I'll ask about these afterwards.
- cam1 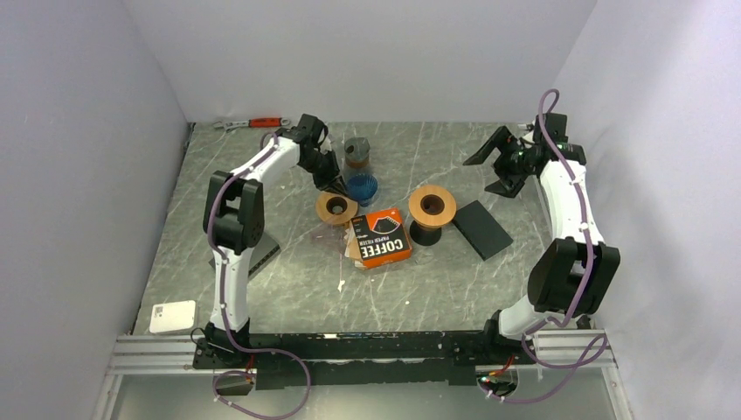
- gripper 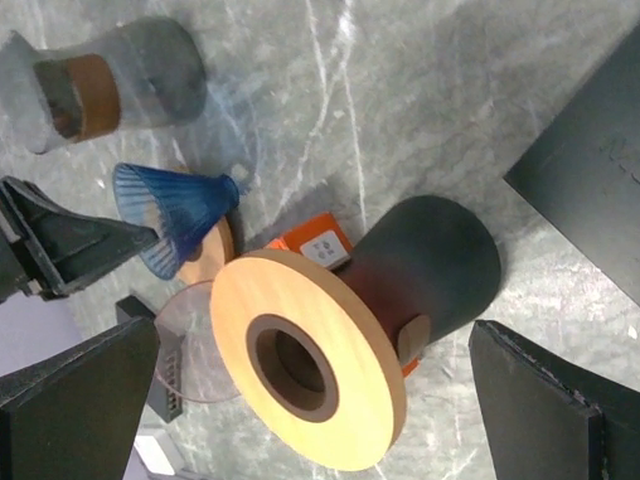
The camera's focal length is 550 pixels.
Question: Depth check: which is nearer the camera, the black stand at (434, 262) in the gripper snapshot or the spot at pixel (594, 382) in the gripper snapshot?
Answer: The spot at pixel (594, 382) in the gripper snapshot

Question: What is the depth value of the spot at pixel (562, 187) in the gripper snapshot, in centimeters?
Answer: 26.6 cm

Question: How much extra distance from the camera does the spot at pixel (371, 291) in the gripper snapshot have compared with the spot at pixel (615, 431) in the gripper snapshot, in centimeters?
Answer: 20.7 cm

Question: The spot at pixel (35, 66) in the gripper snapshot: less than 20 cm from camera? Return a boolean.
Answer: False

